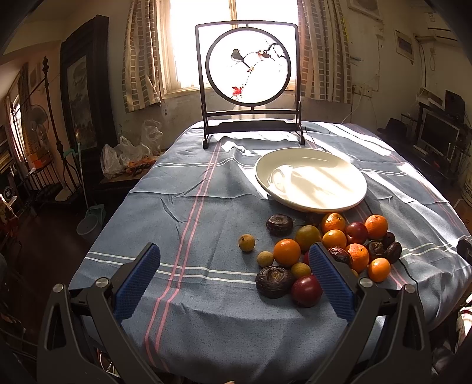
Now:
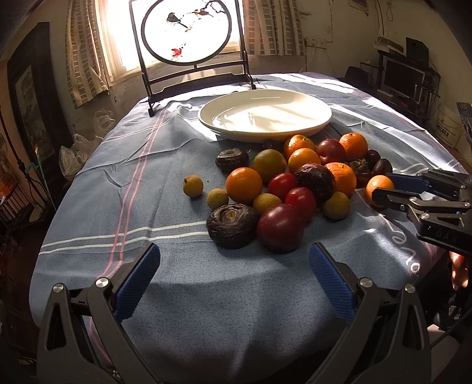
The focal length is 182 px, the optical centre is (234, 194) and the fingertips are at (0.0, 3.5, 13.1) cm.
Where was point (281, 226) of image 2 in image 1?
[308, 291]
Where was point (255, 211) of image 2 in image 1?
[292, 276]
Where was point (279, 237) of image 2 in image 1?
[304, 298]
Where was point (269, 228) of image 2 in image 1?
[299, 291]
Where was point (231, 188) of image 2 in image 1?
[277, 254]
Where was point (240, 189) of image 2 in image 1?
[284, 256]
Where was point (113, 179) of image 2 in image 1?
[170, 211]
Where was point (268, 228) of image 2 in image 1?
[299, 291]
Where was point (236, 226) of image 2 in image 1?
[278, 285]
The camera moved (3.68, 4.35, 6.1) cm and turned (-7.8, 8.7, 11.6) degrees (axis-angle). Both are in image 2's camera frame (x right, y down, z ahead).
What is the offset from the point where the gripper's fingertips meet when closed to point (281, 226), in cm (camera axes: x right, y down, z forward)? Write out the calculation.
Same point in image 1: (308, 291)
Lens distortion: too large to triangulate
Estimated depth ~ 12.8 cm
Right of the camera ~ 3.5 cm
Down from the camera ~ 2.4 cm
From the fingertips = (right, down, depth) - fingertips = (3.5, 2.4, 12.8) - (0.0, 3.5, 13.1) = (3.5, -1.1, -0.3) cm
Is that point where the fingertips would close? maybe
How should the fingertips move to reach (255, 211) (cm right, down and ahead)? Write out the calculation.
Same point in image 1: (292, 276)
Lens distortion: too large to triangulate
Estimated depth ~ 15.6 cm
Right of the camera = (x - centre x) * depth / focal length = (255 - 234) * 15.6 / 182 = 1.8 cm
Down from the camera = (y - centre y) * depth / focal length = (211 - 194) * 15.6 / 182 = 1.5 cm
From the fingertips = (right, down, depth) - fingertips = (1.8, 1.5, 15.6) - (0.0, 3.5, 13.1) = (1.8, -2.0, 2.5) cm
Is that point where the fingertips would close? no
